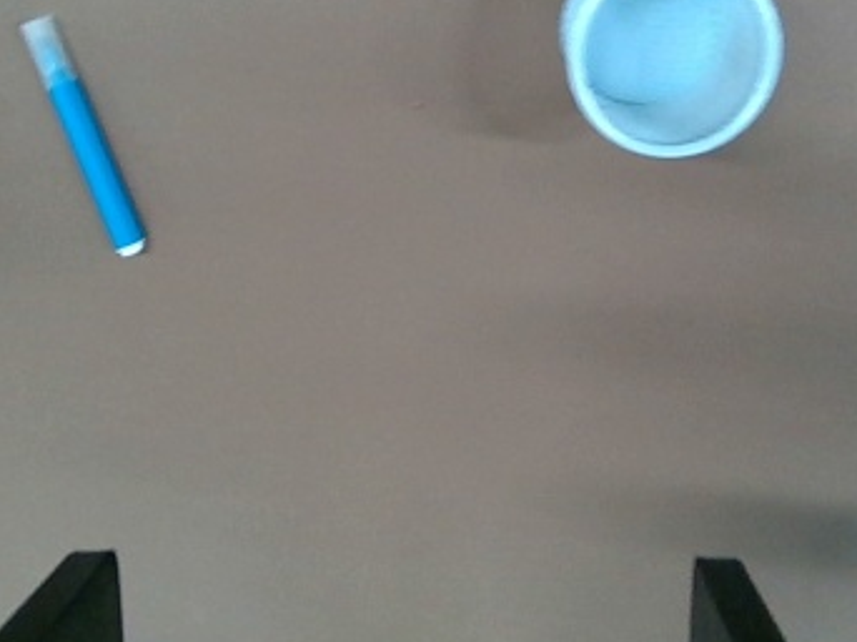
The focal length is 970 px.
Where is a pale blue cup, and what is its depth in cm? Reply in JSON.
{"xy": [670, 51], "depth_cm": 50.8}
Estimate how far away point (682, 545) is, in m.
0.611
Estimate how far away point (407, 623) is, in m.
0.627
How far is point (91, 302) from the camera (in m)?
0.554
